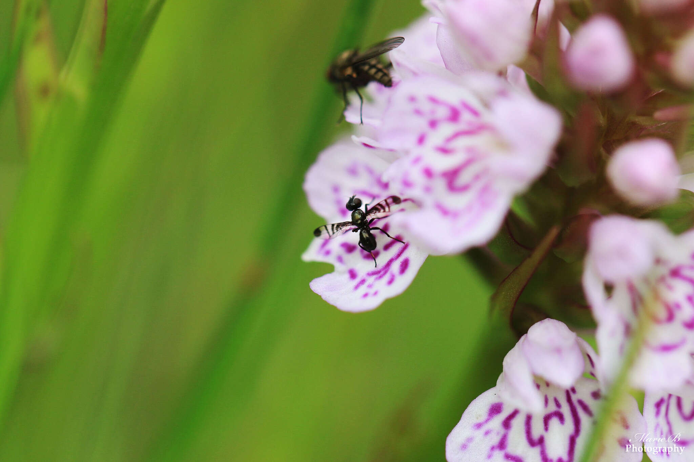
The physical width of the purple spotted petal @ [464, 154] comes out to 0.5 inches.
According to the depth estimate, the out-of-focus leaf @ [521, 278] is 2.6 inches from the camera.
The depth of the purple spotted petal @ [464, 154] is 2.5 inches.
